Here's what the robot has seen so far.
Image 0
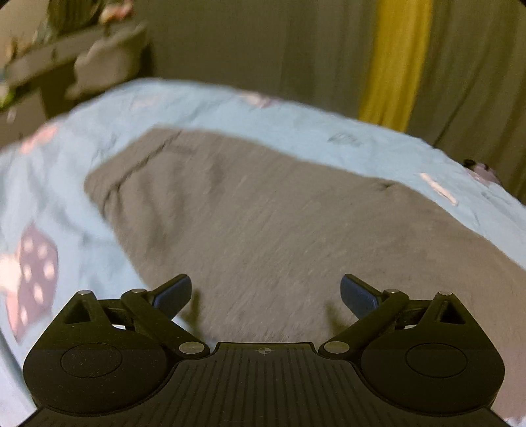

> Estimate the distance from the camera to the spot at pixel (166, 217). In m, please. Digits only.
0.216
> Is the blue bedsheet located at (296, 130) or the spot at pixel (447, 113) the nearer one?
blue bedsheet located at (296, 130)
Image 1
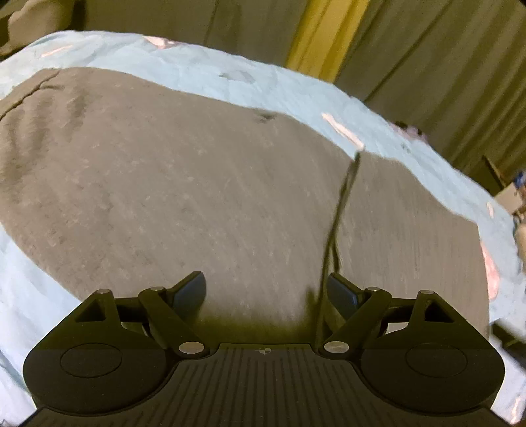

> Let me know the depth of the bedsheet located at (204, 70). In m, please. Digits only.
0.341
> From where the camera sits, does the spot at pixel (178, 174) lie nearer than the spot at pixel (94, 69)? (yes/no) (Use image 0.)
yes
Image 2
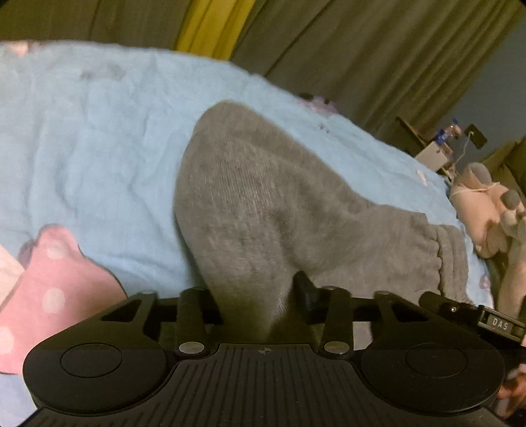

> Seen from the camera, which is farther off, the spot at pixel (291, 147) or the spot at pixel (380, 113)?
spot at pixel (380, 113)
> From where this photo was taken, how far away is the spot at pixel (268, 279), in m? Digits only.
0.122
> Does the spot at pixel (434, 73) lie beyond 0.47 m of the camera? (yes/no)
yes
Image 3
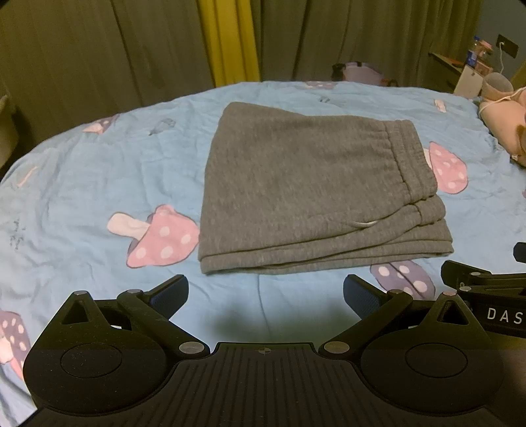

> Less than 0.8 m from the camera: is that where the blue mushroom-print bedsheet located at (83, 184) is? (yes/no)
yes
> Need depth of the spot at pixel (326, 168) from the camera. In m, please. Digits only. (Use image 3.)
0.322
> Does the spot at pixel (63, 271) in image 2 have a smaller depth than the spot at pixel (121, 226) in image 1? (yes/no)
yes
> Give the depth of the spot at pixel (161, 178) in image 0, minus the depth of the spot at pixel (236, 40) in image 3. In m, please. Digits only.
-0.645
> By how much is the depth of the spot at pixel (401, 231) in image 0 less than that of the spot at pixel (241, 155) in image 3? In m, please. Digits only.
0.085
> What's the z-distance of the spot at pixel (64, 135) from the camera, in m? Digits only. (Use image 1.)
0.164
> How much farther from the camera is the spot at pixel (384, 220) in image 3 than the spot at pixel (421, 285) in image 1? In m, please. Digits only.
0.077
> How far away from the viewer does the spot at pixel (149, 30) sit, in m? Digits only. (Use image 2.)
0.670
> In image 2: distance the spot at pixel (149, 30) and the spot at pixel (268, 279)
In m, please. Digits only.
1.048
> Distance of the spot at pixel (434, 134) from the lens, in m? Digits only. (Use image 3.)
0.426
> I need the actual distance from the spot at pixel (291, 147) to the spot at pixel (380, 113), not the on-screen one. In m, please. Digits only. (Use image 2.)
1.413
